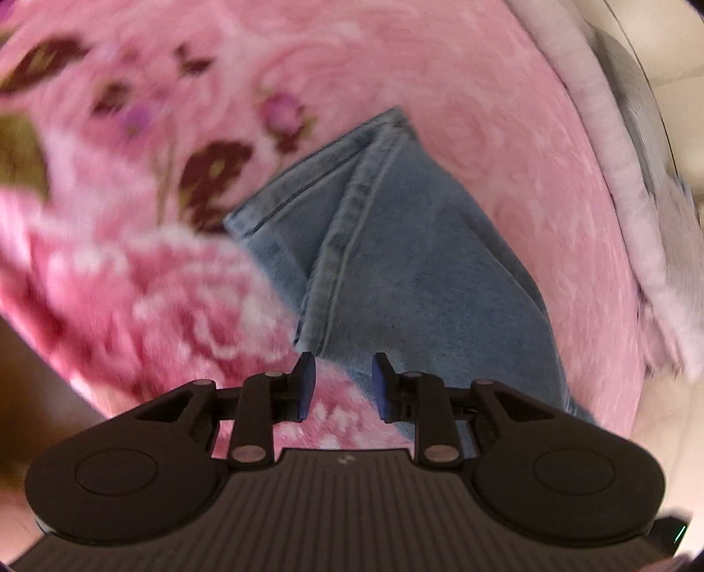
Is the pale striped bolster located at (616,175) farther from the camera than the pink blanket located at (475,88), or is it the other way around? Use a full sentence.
Of the pale striped bolster located at (616,175) and the pink blanket located at (475,88), the camera is farther from the pale striped bolster.
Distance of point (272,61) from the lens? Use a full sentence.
From the viewpoint of this photo, point (272,61) is 19.6 cm away.
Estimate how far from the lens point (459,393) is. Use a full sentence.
From the lens, point (459,393) is about 9.4 cm away.
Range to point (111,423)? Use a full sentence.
The distance between the lens and point (111,423) is 6.0 cm.
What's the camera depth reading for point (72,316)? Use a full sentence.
The camera is separated from point (72,316) by 13.3 cm.
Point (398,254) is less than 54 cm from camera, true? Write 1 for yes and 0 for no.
1
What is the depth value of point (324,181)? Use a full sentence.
Point (324,181) appears at a camera distance of 21.0 cm.
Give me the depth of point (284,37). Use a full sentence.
The camera sees point (284,37) at a depth of 20.1 cm.
